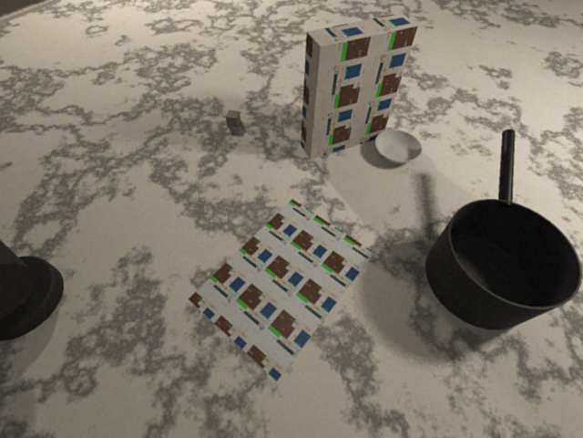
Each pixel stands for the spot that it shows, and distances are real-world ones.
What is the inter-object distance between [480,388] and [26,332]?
73.9 cm

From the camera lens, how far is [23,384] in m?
0.50

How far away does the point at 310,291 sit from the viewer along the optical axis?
588 millimetres

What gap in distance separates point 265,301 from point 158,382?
208mm

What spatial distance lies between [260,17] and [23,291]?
3.750 feet

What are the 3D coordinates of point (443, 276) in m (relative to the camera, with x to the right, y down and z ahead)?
(0.258, 0.097, 0.547)

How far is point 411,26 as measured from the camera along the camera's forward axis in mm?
601

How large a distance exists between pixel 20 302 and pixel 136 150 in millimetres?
415

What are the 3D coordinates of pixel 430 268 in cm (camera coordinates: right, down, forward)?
(25.6, 9.2, 59.2)

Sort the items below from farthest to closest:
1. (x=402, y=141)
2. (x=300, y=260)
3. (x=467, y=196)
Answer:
1. (x=402, y=141)
2. (x=467, y=196)
3. (x=300, y=260)

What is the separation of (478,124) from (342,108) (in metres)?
0.43

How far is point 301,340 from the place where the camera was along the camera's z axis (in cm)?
53.9

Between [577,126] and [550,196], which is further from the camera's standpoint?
[577,126]

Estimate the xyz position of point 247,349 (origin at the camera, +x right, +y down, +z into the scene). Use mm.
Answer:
(-73, 214, 530)

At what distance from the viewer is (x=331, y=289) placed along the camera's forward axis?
1.939ft

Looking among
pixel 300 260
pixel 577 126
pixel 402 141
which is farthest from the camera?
pixel 577 126

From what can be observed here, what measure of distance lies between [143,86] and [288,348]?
842mm

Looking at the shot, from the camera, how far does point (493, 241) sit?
2.125ft

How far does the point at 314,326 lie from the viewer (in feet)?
1.81

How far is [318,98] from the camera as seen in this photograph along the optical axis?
641 millimetres

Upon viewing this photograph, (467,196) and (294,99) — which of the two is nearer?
(467,196)

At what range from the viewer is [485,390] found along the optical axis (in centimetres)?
50.1
